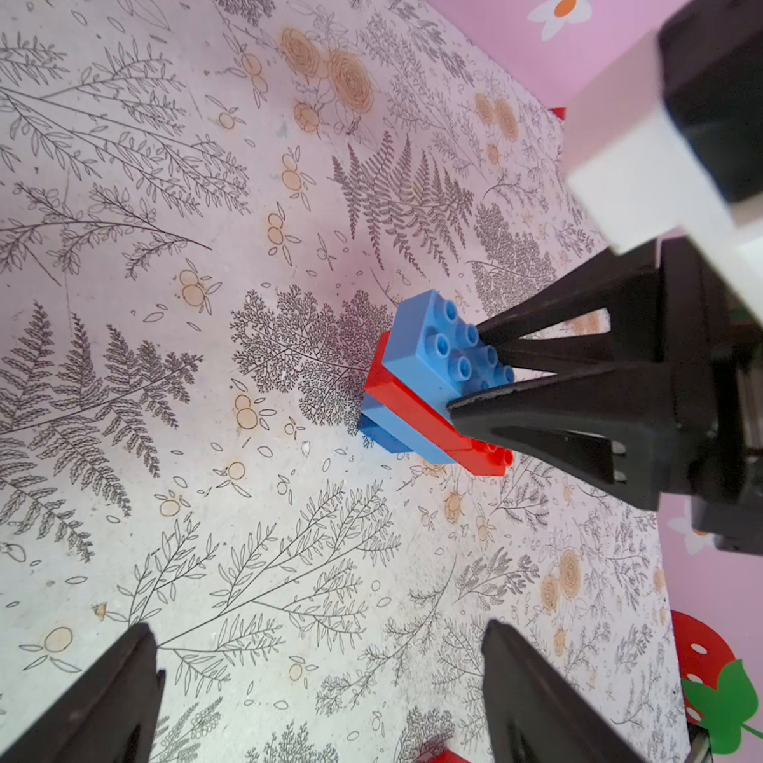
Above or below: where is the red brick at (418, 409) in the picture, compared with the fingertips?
Above
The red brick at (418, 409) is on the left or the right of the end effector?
Right
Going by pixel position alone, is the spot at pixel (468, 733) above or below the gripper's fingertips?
Below
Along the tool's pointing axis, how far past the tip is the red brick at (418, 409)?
10.6cm
